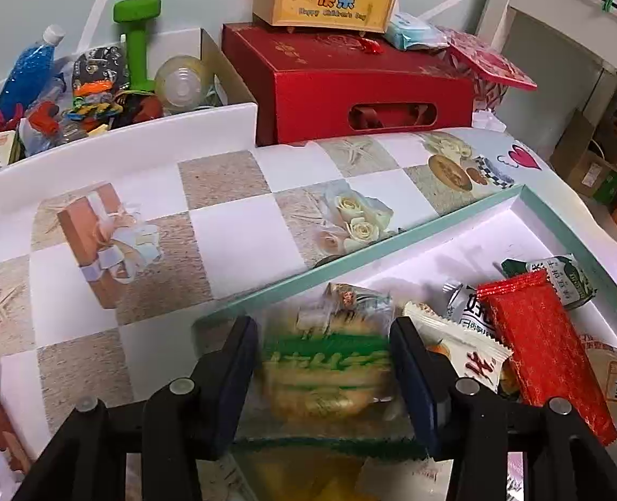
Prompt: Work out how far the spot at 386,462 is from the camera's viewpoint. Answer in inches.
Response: 3.6

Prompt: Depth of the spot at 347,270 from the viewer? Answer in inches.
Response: 7.5

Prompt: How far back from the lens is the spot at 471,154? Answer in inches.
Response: 12.8

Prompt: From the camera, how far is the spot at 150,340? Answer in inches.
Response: 6.5

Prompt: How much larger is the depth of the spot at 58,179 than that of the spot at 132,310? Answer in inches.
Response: 1.5

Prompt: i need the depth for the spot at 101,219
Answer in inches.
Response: 7.7

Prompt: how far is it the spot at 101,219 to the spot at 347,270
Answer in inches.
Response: 6.6

